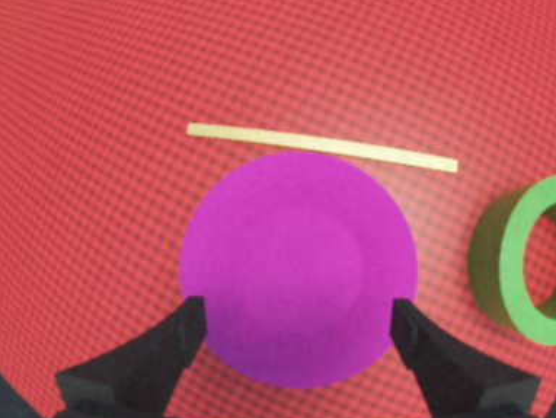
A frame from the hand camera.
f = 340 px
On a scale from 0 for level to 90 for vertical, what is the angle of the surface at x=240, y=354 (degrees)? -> About 27 degrees
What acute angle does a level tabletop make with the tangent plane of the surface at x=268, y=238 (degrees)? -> About 0 degrees
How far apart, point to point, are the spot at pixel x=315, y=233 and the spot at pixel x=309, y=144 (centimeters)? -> About 6.0 cm
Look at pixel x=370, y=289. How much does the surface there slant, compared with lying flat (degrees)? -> About 28 degrees
